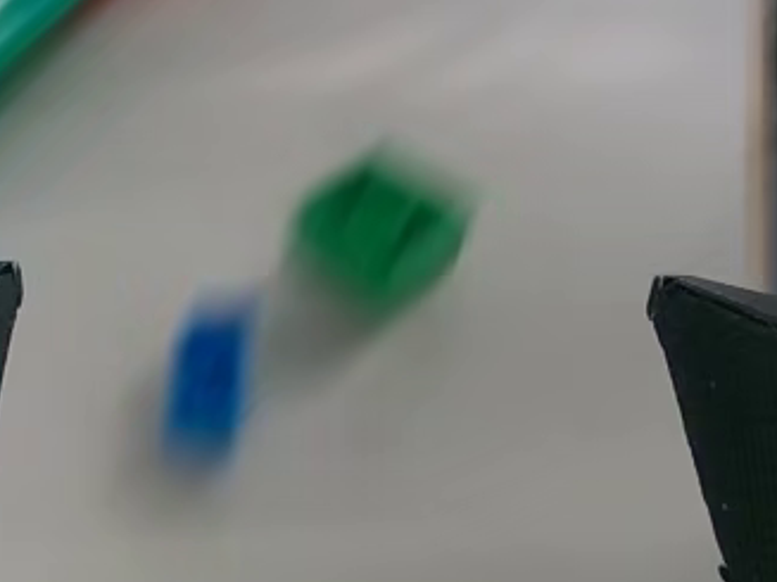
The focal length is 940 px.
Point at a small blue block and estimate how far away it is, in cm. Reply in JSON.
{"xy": [212, 355], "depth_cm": 19.4}
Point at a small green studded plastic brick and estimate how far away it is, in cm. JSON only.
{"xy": [381, 226], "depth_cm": 21.8}
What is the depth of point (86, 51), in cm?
28.4
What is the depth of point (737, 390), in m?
0.08
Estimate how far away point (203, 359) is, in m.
0.19
